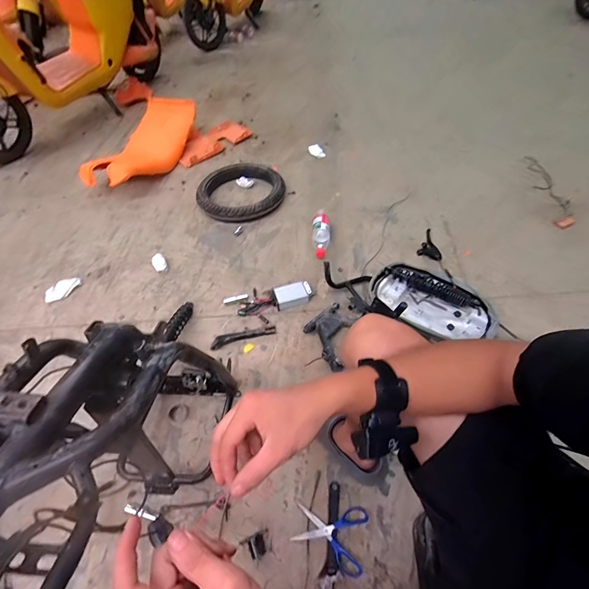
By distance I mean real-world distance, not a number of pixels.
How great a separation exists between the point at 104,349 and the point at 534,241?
4.327 ft

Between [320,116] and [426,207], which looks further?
[320,116]

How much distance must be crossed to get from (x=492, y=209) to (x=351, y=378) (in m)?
1.151

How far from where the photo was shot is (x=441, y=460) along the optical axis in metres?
0.439

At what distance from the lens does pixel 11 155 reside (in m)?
1.580

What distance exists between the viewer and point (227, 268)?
1165 mm

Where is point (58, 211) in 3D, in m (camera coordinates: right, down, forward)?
(-0.949, -0.335, 1.322)

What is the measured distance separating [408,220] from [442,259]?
0.656 feet

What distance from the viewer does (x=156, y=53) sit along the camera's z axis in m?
1.865

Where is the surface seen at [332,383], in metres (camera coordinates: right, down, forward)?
(0.039, 0.092, 0.338)

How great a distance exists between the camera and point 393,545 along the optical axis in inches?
26.27

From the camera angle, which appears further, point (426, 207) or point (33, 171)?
point (33, 171)

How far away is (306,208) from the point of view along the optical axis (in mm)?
1287

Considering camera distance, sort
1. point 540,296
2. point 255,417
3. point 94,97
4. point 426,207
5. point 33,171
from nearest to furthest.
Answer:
point 255,417
point 540,296
point 426,207
point 33,171
point 94,97

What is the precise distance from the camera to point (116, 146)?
1639 mm

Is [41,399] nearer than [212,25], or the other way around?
[41,399]

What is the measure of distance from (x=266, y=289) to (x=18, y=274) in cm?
89.3

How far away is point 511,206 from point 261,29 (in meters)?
2.161

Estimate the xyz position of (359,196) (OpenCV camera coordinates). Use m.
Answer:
(0.268, -0.404, 1.358)

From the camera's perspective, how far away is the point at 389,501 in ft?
2.340

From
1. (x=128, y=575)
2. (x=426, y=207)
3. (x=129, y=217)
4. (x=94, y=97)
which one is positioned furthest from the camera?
(x=94, y=97)

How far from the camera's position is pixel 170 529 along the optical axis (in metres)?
0.628

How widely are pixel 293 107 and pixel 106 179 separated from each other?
3.231ft
